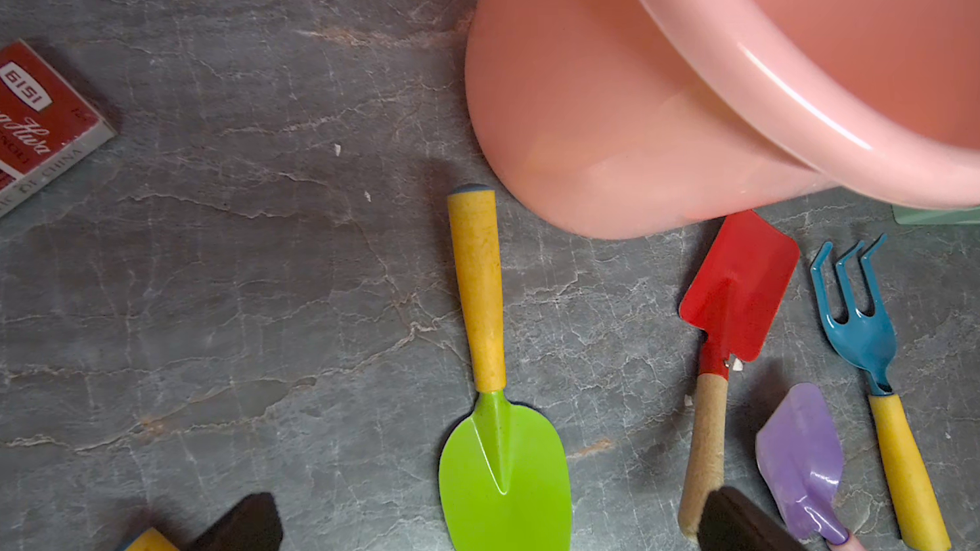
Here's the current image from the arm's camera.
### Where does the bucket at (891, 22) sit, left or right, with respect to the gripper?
right

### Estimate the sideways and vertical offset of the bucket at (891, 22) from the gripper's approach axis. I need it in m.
right by 0.165 metres / up by 0.088 metres

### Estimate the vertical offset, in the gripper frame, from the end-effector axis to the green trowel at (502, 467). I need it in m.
down by 0.114 metres

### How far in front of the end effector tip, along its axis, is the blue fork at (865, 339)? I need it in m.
about 0.217 metres

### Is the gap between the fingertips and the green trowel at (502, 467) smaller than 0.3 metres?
yep

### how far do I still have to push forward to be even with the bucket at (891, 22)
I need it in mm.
about 141 millimetres

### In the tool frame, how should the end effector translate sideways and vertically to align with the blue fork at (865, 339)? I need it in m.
right by 0.290 metres / down by 0.117 metres

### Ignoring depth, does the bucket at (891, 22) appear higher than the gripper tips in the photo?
yep

